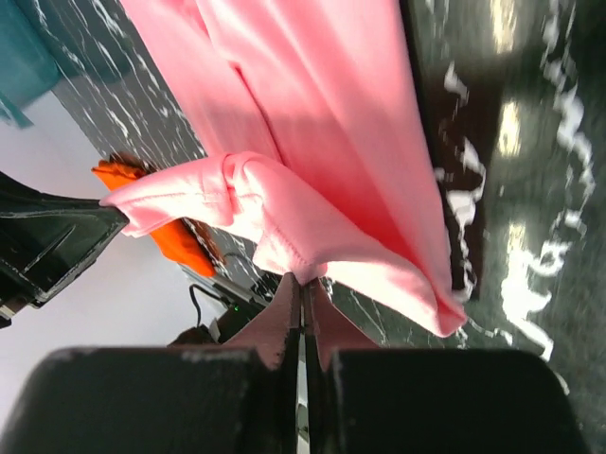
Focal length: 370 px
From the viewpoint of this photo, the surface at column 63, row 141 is 66.0 cm away.
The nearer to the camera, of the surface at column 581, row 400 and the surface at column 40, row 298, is the surface at column 581, row 400.
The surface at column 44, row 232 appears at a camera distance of 25.1 cm.
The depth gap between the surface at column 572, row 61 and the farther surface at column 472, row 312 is 11.7 cm.
